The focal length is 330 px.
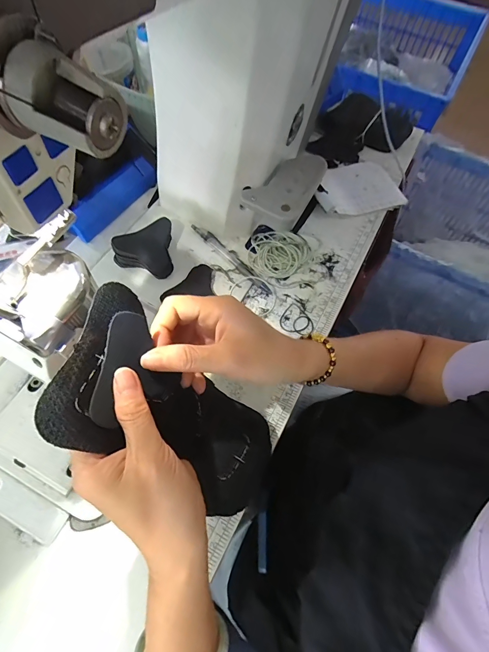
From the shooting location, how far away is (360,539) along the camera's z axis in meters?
0.220

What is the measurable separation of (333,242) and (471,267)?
22.96 inches

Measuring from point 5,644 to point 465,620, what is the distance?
0.345 meters

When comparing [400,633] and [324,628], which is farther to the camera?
[324,628]

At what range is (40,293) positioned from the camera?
0.203m

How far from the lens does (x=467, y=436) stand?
22.5 cm

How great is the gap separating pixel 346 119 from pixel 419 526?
0.604 meters

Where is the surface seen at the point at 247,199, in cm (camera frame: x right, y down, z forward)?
(0.3, -14.3, 37.2)

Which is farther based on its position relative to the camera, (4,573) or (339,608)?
(4,573)

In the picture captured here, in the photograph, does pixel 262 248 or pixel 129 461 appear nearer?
pixel 129 461

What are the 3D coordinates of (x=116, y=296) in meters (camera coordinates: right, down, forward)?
(-0.086, -0.020, 0.220)

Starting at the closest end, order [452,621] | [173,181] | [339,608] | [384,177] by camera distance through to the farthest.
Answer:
[452,621]
[339,608]
[173,181]
[384,177]

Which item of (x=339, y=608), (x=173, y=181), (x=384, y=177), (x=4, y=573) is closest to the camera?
(x=339, y=608)

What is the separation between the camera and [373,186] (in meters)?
0.511

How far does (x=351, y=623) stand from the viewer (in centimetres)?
19.5

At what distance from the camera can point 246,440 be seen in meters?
0.287

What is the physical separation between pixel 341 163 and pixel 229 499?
0.522 m

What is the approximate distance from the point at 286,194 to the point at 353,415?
0.273 metres

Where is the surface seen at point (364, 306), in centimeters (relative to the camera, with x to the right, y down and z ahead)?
(27.6, -4.4, 75.7)

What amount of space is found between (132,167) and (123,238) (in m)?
0.128

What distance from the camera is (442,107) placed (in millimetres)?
1130

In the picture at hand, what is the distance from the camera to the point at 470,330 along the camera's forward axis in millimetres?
670

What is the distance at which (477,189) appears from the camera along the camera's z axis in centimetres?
84.1
